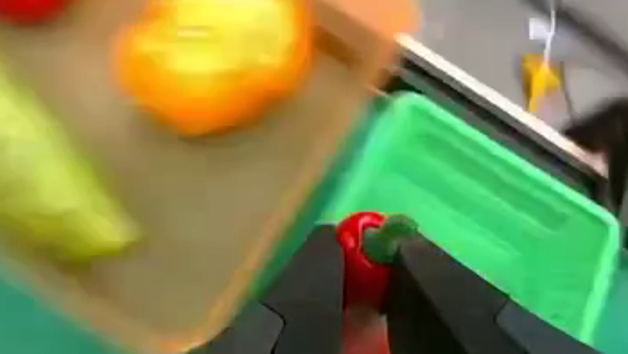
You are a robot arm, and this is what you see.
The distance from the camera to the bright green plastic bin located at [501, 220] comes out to 28.5 centimetres.
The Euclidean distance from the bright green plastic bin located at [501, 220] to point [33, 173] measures 20.8 centimetres.
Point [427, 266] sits 8.9 centimetres from the camera.
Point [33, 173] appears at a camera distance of 21.8 centimetres.
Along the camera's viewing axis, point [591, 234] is 25.8 centimetres out.
